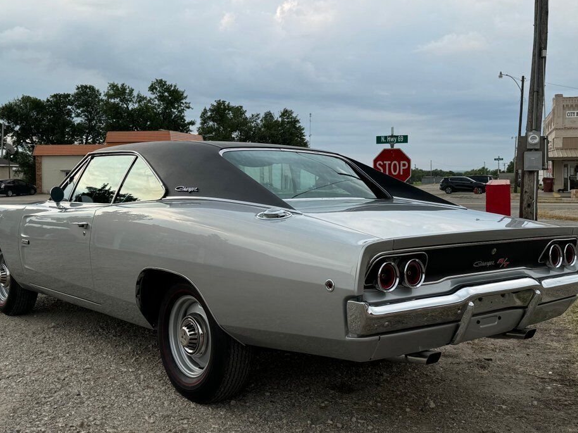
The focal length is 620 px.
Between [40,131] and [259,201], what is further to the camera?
[40,131]

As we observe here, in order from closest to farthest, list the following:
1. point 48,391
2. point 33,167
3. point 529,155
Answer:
point 48,391
point 529,155
point 33,167

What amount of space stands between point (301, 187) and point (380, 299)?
1.41 meters

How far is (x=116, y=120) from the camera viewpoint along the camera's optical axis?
7042 cm

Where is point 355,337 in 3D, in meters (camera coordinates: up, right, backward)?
(-0.52, 0.28, -2.64)

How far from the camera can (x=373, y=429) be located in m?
3.18

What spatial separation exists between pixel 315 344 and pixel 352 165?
2209 mm

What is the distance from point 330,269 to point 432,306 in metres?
0.49

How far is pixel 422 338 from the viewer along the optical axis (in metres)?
2.80

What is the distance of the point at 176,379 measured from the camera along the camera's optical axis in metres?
3.56

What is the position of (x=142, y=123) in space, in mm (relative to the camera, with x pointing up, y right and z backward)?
(10567, -16722, -70160)

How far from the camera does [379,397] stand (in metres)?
3.64

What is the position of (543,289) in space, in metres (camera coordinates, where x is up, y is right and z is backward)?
(-0.39, 1.34, -3.26)

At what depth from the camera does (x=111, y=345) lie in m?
4.65

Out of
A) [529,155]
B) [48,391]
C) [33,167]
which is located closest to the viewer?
[48,391]

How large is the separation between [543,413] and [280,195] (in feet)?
6.25

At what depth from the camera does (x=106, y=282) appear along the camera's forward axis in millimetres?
3993

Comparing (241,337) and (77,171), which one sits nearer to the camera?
(241,337)

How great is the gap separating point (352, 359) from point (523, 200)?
906 cm

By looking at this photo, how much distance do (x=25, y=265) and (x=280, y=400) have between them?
2.55 m

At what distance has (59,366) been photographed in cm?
418

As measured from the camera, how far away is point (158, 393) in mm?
3685
